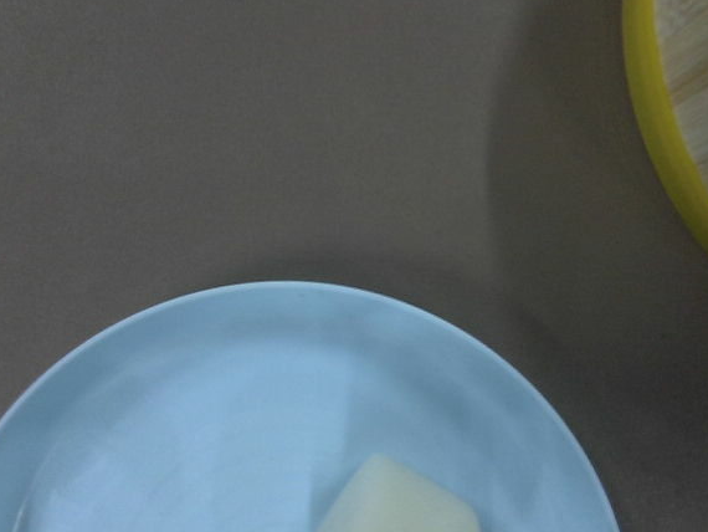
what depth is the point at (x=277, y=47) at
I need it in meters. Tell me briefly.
Depth: 0.18 m.
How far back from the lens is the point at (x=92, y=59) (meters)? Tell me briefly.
0.18 m.
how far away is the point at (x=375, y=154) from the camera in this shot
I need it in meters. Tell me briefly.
About 0.18 m.
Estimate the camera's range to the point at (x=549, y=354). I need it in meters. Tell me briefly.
It's 0.18 m away.
